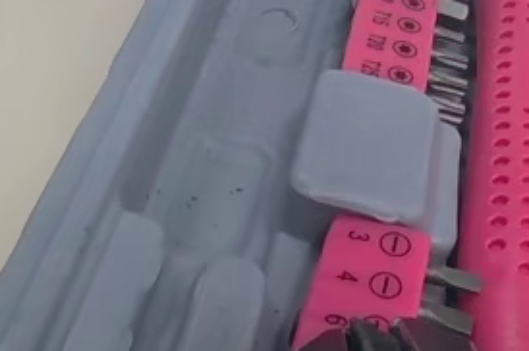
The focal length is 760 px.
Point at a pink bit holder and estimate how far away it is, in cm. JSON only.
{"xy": [369, 294], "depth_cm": 10.8}
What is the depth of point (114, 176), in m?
0.112
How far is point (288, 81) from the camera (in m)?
0.141
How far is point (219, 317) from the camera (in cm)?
10.5
